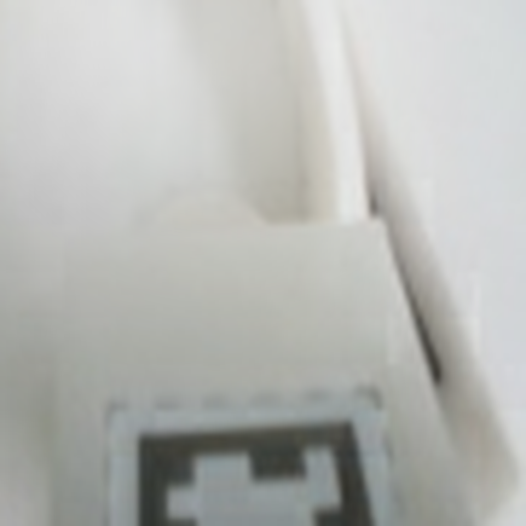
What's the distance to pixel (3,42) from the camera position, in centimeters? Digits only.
12.2
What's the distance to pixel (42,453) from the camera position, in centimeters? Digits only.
12.7
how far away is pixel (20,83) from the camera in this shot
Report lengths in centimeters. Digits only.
12.2
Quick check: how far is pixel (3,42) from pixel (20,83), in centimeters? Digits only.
0.4
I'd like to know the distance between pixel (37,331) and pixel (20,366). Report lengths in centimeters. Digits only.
0.4
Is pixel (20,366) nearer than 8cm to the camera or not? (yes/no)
No.
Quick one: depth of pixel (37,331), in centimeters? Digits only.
12.6
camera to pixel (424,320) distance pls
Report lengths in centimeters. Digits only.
11.9
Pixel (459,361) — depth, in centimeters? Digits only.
11.7
